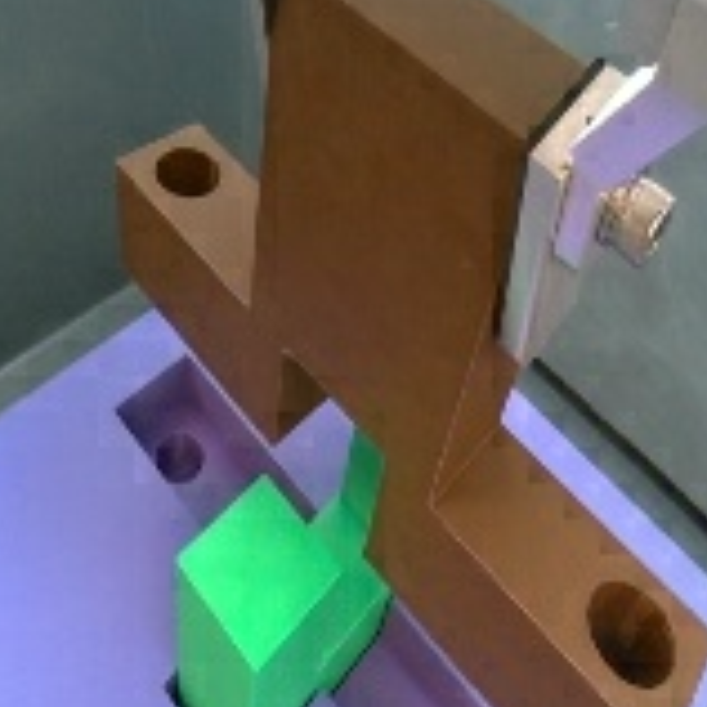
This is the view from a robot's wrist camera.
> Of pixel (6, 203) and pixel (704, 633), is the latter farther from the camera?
No
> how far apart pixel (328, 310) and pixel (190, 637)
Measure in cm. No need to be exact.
Approximately 8 centimeters
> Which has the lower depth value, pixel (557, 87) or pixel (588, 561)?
Pixel (557, 87)
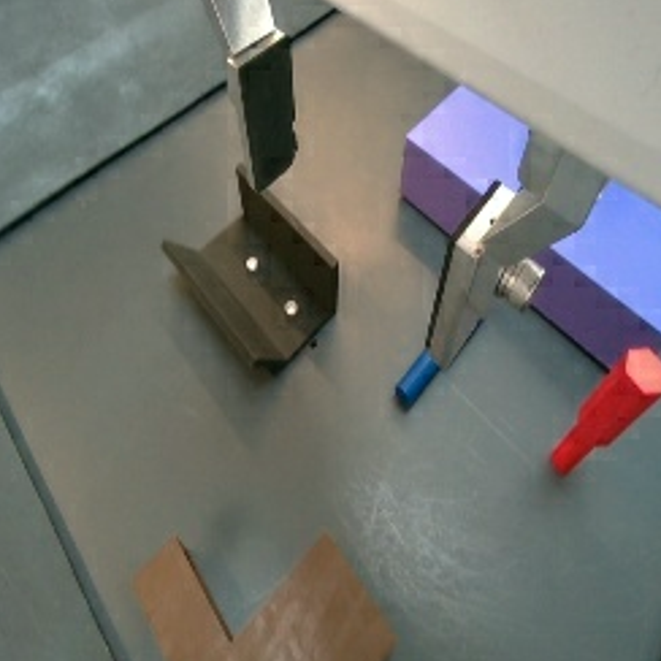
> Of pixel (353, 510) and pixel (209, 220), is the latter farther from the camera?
Yes
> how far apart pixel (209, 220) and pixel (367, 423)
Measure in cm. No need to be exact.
Approximately 21 centimeters
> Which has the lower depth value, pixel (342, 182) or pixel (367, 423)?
Pixel (367, 423)
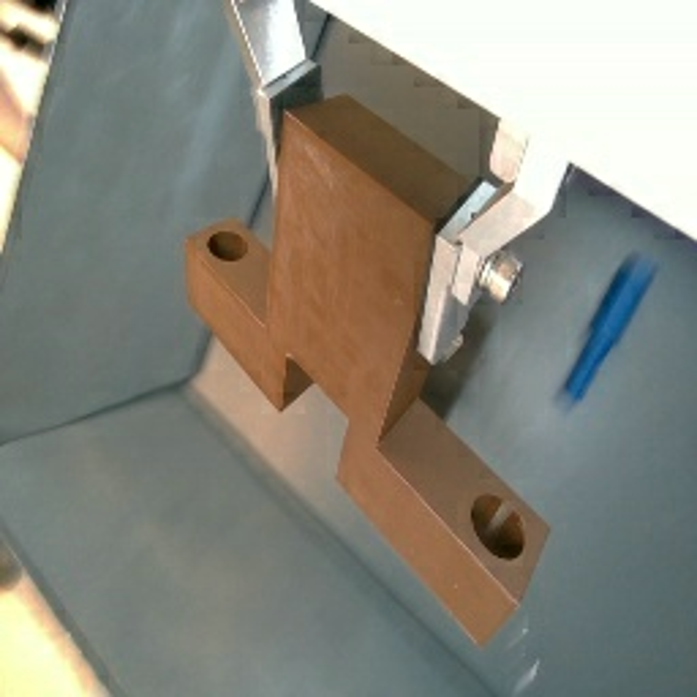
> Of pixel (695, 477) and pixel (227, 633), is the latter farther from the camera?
Yes
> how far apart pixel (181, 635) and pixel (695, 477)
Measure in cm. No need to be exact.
Approximately 46 centimeters
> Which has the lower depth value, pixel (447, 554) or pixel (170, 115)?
Pixel (447, 554)
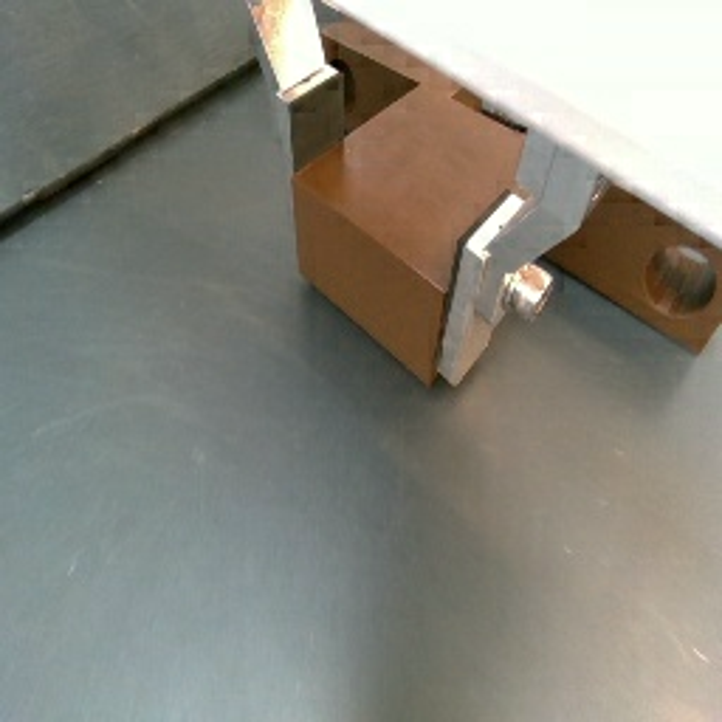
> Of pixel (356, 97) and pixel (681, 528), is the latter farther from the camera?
No
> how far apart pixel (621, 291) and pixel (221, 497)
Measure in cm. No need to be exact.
Approximately 15 centimeters
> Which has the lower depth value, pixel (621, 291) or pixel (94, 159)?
Pixel (621, 291)
